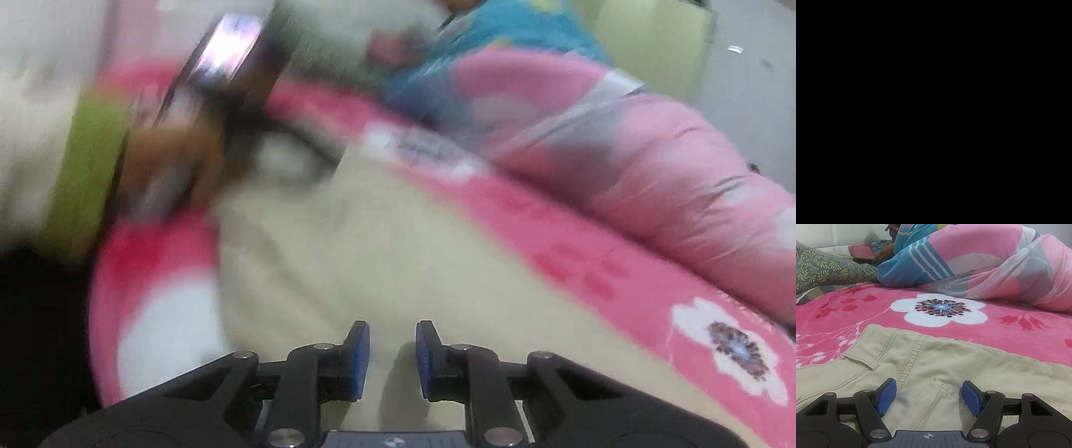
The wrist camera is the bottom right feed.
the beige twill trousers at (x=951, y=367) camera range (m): 0.14
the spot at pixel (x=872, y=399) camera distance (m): 0.09
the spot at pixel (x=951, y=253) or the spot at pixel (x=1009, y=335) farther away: spot at pixel (x=951, y=253)
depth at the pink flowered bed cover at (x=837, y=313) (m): 0.37
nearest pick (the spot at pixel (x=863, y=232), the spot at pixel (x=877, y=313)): spot at pixel (x=877, y=313)
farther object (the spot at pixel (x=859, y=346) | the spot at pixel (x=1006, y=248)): spot at pixel (x=1006, y=248)
